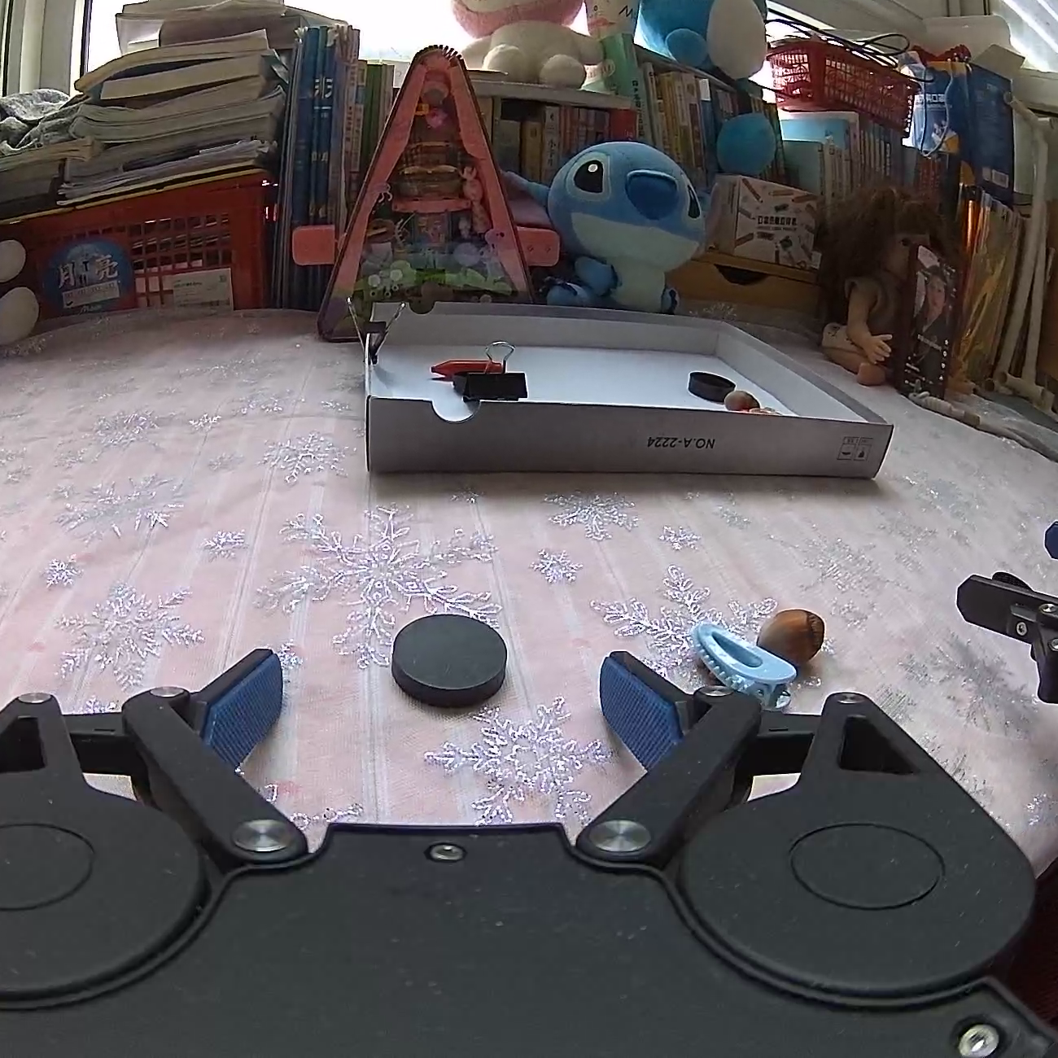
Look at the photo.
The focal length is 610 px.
The estimated width of the black disc @ (447, 659) is 0.033 metres.
The direct distance between the black disc @ (447, 659) and the doll @ (872, 233) works out to 0.649 metres.
